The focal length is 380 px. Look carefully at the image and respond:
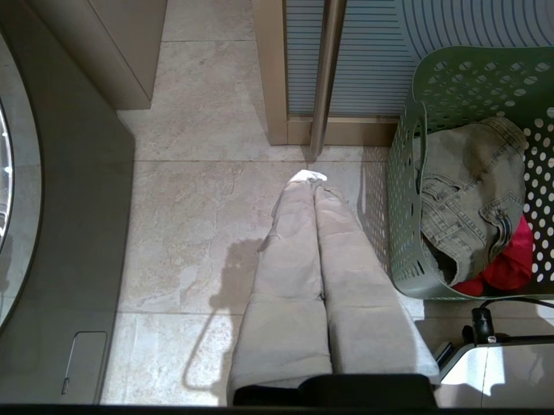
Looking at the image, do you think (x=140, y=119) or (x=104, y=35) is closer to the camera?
(x=104, y=35)

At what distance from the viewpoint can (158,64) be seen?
103.4 cm

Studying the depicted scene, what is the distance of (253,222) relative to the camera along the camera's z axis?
85.4 centimetres

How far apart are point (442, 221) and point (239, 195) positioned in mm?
445

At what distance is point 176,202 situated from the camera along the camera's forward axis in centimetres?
88.9

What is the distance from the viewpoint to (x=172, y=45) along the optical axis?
1.057m

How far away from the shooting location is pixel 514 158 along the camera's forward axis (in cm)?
68.5

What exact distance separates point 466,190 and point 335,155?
1.005ft

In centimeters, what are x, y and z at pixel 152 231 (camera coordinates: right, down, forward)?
(-29.1, 5.6, 86.8)

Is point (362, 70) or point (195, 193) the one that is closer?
point (362, 70)

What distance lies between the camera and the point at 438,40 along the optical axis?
55.9 cm

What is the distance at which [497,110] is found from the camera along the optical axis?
70.2cm

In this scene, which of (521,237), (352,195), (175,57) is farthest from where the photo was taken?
(175,57)

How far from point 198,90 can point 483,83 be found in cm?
67.3

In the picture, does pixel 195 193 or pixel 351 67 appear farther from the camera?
pixel 195 193

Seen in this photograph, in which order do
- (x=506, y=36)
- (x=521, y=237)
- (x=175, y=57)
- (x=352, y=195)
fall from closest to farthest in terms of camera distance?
(x=506, y=36)
(x=521, y=237)
(x=352, y=195)
(x=175, y=57)

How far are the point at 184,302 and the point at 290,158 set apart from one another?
410 mm

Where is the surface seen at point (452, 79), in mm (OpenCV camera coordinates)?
(301, -221, 644)

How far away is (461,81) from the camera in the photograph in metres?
0.653

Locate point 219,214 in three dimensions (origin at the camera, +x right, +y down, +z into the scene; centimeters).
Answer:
(-13.6, 1.7, 86.9)

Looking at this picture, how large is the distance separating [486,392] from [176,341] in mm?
576

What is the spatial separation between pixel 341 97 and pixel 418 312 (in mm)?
453

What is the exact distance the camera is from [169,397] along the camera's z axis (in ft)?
2.457
